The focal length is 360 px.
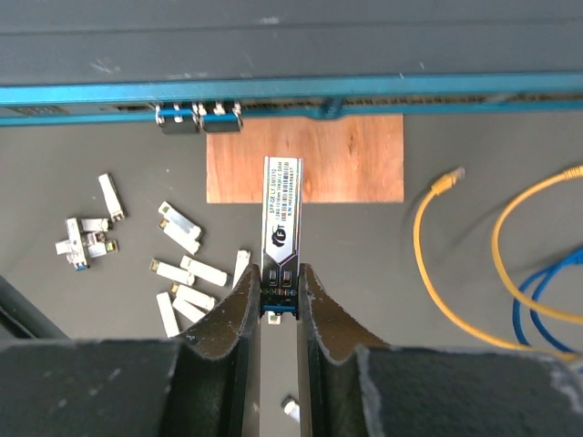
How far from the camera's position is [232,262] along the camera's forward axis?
1.353ft

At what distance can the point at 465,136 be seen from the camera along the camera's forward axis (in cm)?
40.7

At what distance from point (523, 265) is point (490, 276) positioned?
0.040 meters

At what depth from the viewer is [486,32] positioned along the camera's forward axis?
0.111 meters

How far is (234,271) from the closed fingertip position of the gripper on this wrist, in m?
0.273

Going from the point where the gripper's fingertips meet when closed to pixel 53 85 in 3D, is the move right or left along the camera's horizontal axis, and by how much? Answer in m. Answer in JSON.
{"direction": "left", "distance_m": 0.070}

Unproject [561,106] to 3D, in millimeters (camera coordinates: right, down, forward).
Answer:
(115, -49, 150)

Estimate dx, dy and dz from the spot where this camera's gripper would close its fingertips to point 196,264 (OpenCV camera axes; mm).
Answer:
(-105, 29, 259)

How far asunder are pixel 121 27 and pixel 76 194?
14.42 inches

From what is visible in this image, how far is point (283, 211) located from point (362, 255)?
29.9cm

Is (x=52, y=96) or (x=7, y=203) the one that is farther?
(x=7, y=203)

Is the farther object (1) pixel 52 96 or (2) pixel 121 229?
(2) pixel 121 229

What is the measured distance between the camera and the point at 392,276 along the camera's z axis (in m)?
0.412

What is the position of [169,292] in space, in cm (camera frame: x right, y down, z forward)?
(-14.1, 8.3, 41.3)

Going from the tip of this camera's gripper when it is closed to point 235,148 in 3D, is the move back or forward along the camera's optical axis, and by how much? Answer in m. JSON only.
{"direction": "forward", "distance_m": 0.254}

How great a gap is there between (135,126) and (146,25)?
1.108ft

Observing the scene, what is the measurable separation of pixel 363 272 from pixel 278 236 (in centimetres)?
30.1

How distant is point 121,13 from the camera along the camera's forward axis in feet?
0.354

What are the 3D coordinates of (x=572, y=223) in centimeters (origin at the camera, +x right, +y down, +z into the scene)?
(32.3, 0.2, 40.6)

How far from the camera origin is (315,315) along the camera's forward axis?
9.2 cm

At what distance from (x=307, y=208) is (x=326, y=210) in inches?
0.87

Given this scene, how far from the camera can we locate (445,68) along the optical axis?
11.1 cm

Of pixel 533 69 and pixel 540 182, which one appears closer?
pixel 533 69

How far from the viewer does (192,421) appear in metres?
0.031

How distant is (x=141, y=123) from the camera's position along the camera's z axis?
413 millimetres
